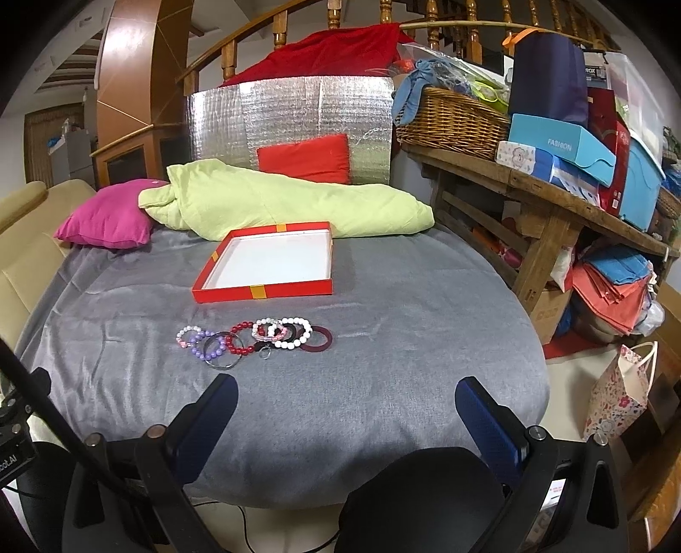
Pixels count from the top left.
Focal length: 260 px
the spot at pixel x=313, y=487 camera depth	0.265 m
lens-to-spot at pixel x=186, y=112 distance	0.853 m
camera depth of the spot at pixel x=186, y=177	0.620 m
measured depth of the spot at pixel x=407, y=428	0.287 m
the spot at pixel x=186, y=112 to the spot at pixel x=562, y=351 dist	2.126 m
